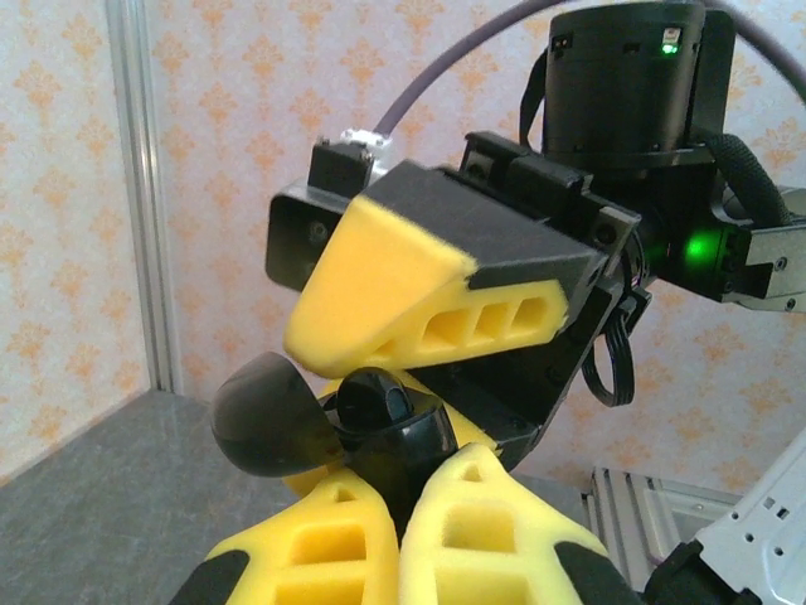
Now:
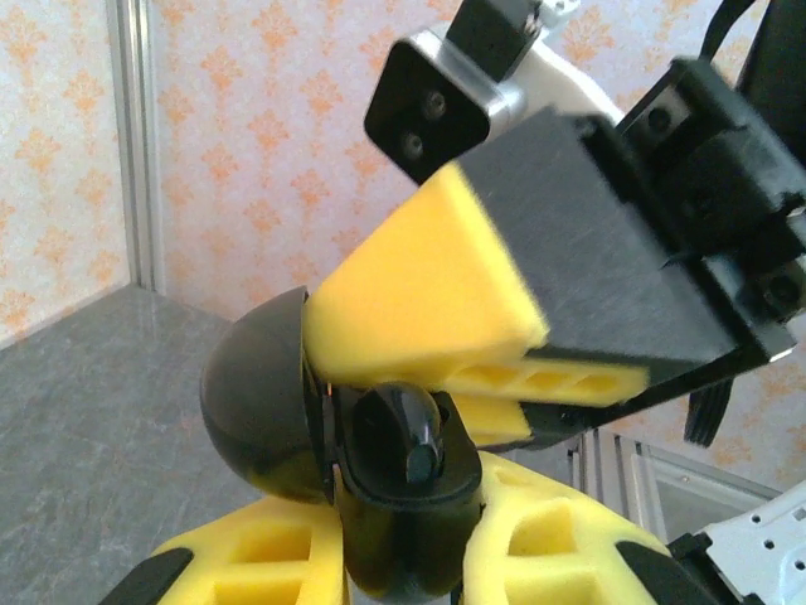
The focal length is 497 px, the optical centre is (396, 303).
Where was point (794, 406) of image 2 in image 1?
[784, 420]
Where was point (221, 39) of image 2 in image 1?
[219, 166]
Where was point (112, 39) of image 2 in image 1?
[128, 178]
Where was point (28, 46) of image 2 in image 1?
[61, 194]
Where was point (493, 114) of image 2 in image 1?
hidden
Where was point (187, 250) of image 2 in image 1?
[201, 351]
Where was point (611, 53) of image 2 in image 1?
hidden
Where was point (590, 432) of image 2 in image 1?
[600, 474]
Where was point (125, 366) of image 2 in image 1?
[152, 464]
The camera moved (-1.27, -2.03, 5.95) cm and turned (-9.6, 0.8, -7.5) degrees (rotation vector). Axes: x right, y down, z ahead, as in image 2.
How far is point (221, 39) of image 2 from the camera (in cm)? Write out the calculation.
In image 1: (219, 166)
Lens distortion: small
Without the rotation = (219, 166) rotated by (9.6, -0.8, 7.5) degrees = (225, 46)
Disparity in y = 46 - 39 = 7 px, too small to triangulate
Estimated depth ≈ 62.2 cm
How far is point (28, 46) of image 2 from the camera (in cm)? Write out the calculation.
In image 1: (61, 194)
Lens distortion: small
Without the rotation = (61, 194) rotated by (9.6, -0.8, 7.5) degrees = (54, 53)
Disparity in x = 54 - 28 = 26 px
Pixels from centre = 54 - 396 = -342 px
Depth = (focal length * move right - pixels from centre * move ahead) / disparity = (497 * (-1.27) - (-342) * 5.95) / 26 = (-631.19 - (-2034.9)) / 26 = 1403.71 / 26 = 54.0 cm
